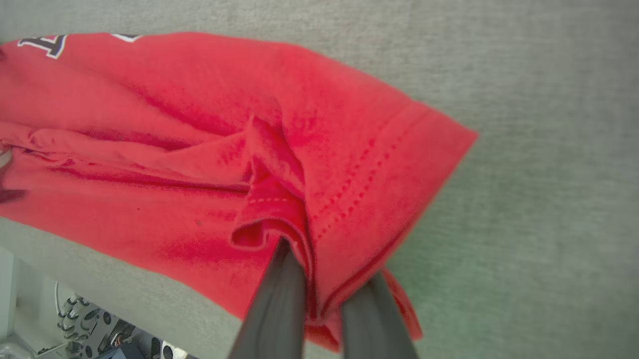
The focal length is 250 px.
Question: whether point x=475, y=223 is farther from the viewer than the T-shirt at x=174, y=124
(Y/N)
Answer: N.

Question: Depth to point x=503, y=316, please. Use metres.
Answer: 0.09 metres.

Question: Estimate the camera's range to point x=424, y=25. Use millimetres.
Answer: 97 millimetres.

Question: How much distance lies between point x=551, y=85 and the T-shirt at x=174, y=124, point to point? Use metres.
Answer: 0.16 metres.

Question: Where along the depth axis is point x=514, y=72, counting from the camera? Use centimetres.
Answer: 9 centimetres.

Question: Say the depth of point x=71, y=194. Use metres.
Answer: 0.15 metres.

